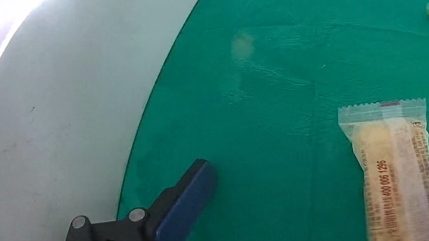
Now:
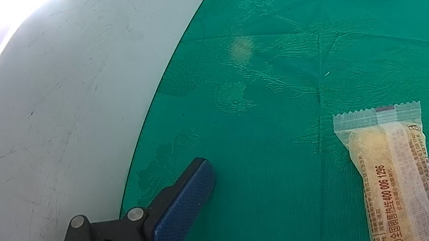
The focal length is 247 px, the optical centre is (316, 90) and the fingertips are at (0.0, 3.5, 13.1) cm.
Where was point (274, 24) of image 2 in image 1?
[272, 15]
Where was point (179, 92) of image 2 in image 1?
[177, 83]
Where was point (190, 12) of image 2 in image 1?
[190, 3]
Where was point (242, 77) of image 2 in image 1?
[238, 68]
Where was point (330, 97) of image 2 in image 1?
[325, 90]
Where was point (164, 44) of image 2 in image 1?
[163, 36]
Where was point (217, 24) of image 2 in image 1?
[216, 15]
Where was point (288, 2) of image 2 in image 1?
out of view
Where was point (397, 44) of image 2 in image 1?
[396, 36]
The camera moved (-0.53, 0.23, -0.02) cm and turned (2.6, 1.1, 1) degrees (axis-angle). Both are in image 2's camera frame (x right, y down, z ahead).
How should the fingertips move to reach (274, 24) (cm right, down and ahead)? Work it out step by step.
Match in image 1: (272, 15)
Lens distortion: small
With the camera's turn undone = (272, 15) rotated by (-2.6, -1.1, -1) degrees = (266, 28)
Shift in x = 266 - 274 = -8 px, too small to triangulate
Depth by eye ≈ 17.4 cm
Right of the camera ≈ -3.1 cm
Down from the camera ≈ -4.9 cm
From the fingertips = (right, down, depth) - fingertips = (-3.1, -4.9, 17.4) - (0.0, 3.5, 13.1) = (-3.1, -8.4, 4.3) cm
Between the fingers? no
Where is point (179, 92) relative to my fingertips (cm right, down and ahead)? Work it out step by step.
Match in image 1: (177, 83)
Lens distortion: too large to triangulate
Depth by eye ≈ 13.9 cm
Right of the camera ≈ -8.7 cm
Down from the camera ≈ 0.1 cm
From the fingertips = (right, down, depth) - fingertips = (-8.7, 0.1, 13.9) - (0.0, 3.5, 13.1) = (-8.7, -3.4, 0.8) cm
Between the fingers? no
